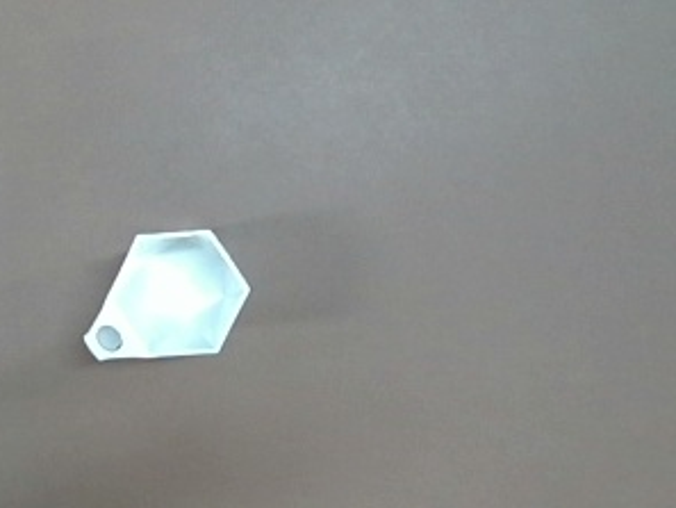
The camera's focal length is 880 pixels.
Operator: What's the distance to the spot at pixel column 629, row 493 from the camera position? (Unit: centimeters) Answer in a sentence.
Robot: The estimated depth of the spot at pixel column 629, row 493 from the camera is 70 centimeters.
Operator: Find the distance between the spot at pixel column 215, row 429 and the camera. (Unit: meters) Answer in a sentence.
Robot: The spot at pixel column 215, row 429 is at a depth of 0.66 meters.
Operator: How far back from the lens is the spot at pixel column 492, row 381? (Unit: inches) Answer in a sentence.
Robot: In this image, the depth of the spot at pixel column 492, row 381 is roughly 27 inches.
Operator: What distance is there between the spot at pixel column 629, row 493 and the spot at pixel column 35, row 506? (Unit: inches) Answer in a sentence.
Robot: From the spot at pixel column 629, row 493 to the spot at pixel column 35, row 506 it is 18 inches.
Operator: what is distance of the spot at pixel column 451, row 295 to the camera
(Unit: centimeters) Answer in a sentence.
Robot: Looking through the camera, the spot at pixel column 451, row 295 is about 68 centimeters away.
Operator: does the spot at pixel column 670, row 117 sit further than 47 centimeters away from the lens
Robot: Yes.
